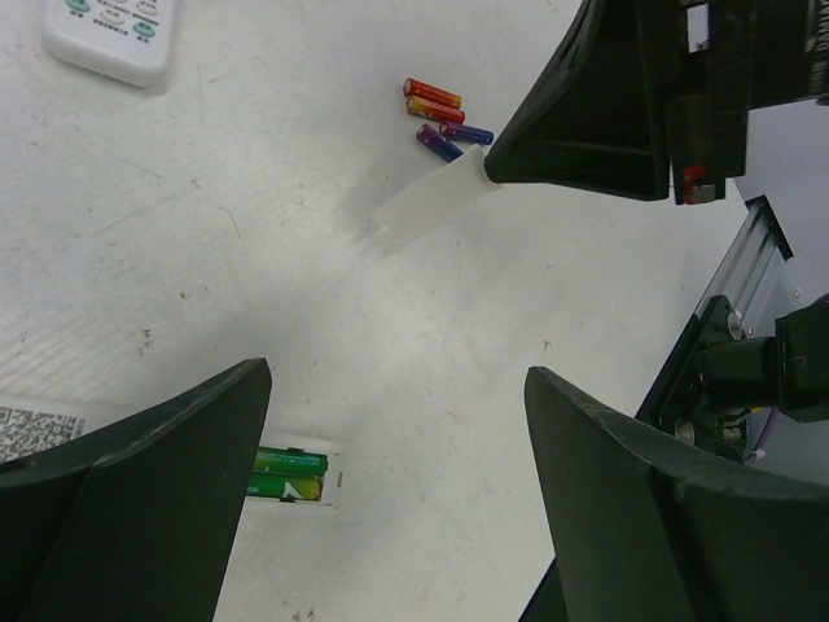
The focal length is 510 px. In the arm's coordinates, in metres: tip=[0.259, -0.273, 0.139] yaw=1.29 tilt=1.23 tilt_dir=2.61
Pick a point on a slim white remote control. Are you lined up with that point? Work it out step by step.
Slim white remote control: pixel (119, 39)
Spot straight below the gripper: (259, 406)
Offset right in the picture ≈ -0.085 m
Offset up in the picture ≈ 0.151 m
Picture right, in the arm's axes = (cos(yaw), sin(yaw)) = (cos(1.29), sin(1.29)) = (0.277, 0.961)
Picture up, in the arm's axes = (-sin(yaw), cos(yaw)) = (-0.961, 0.277)
Move = offset right × picture right + offset up × picture up = -0.085 × (0.277, 0.961) + 0.151 × (-0.961, 0.277) = (-0.169, -0.040) m
New position = tip + move = (0.259, -0.273) + (-0.169, -0.040) = (0.090, -0.313) m
Length of the move = √((-0.169)² + (-0.040)²) = 0.174 m
Lined up (within 0.02 m)? 0.174 ≥ 0.02, so no
